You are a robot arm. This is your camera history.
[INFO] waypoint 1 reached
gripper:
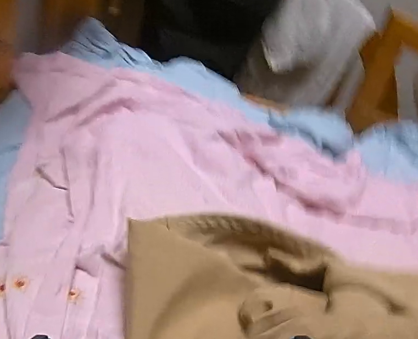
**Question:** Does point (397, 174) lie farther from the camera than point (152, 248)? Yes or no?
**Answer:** yes

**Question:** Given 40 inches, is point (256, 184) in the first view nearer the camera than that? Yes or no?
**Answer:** yes

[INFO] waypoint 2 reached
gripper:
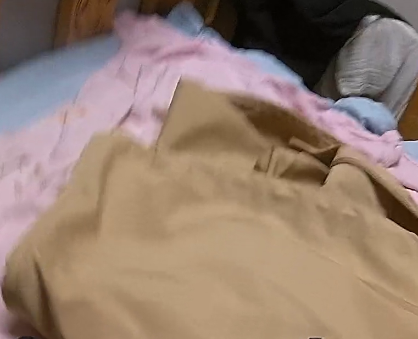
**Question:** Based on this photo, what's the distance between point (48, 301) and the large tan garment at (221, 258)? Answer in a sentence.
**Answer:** My estimate is 4 inches.

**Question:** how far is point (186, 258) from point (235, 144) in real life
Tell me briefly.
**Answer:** approx 6 inches

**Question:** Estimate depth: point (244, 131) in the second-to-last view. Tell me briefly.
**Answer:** About 18 inches.

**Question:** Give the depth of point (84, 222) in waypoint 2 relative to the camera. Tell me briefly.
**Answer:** Roughly 8 inches from the viewpoint.

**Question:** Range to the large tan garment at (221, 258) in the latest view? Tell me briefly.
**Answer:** Approximately 9 inches.

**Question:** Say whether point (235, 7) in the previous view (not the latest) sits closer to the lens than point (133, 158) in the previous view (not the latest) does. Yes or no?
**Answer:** no

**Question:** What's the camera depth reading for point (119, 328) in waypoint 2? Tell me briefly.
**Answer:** Approximately 6 inches.

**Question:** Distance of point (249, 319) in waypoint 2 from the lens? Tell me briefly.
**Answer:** Close to 8 inches.

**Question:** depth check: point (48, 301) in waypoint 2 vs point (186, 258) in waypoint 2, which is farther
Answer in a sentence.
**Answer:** Point (186, 258) in waypoint 2 is farther.

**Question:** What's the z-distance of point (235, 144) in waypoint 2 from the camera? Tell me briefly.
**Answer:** About 14 inches.

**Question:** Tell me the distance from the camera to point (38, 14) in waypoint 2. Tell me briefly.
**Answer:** Close to 18 inches.

